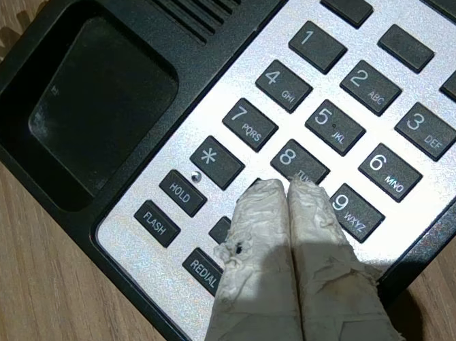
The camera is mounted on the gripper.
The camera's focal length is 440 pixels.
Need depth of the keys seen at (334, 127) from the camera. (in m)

The keys seen at (334, 127) has a depth from the camera of 0.128 m.

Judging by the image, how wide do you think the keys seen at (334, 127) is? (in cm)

To fit around the keys seen at (334, 127), the fingers should spread 1.0 cm.

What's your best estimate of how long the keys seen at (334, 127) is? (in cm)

The span of the keys seen at (334, 127) along its longest direction is 1.5 cm.

